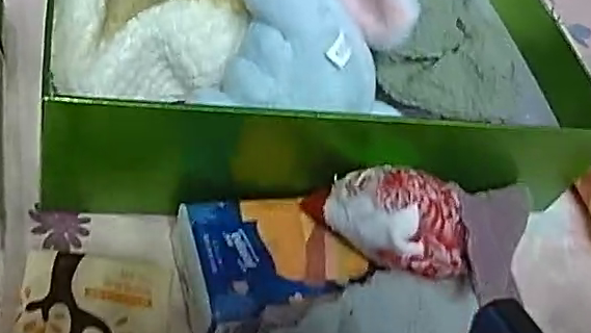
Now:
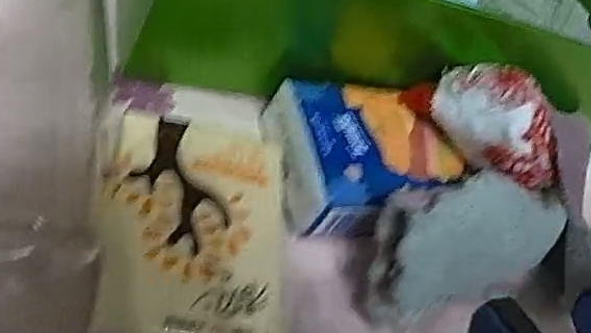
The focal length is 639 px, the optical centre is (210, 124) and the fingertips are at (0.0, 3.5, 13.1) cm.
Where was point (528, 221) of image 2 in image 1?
[428, 315]
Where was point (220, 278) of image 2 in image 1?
out of view
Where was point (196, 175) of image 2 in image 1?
[86, 302]
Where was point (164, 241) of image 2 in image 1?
out of view
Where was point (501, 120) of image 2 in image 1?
[384, 224]
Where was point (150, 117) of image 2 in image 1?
[49, 252]
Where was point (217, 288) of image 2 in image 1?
out of view
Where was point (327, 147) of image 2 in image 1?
[215, 265]
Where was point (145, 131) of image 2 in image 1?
[44, 266]
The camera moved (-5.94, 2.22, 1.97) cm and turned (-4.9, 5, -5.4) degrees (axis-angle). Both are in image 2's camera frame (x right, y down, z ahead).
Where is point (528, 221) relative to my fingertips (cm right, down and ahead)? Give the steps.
In image 1: (428, 315)
Lens distortion: too large to triangulate
Estimated depth ≈ 20.4 cm
Right of the camera ≈ 11.2 cm
Down from the camera ≈ 3.4 cm
Offset = (right, down, depth) - fingertips = (11.2, 3.4, 20.4) - (0.0, 3.5, 13.1) = (11.2, -0.1, 7.3) cm
Between the fingers? no
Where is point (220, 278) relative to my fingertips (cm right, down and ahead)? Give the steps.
In image 1: out of view, so can't triangulate
Estimated depth ≈ 16.5 cm
Right of the camera = (x - centre x) · depth / focal length = (220 - 210) · 16.5 / 639 = 0.3 cm
Down from the camera = (y - centre y) · depth / focal length = (278 - 124) · 16.5 / 639 = 4.0 cm
Offset = (right, down, depth) - fingertips = (0.3, 4.0, 16.5) - (0.0, 3.5, 13.1) = (0.3, 0.5, 3.4) cm
Between the fingers? no
